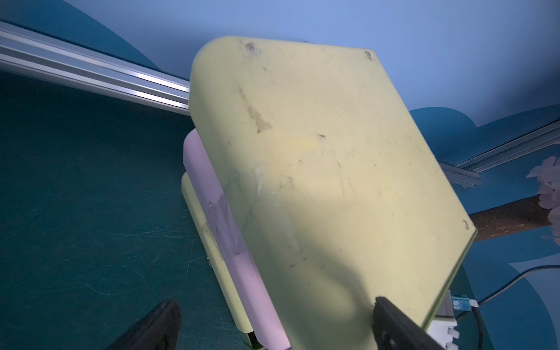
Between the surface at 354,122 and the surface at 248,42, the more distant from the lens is the surface at 354,122.
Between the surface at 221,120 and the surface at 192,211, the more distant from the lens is the surface at 192,211.
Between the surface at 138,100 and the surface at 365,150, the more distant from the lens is the surface at 138,100.
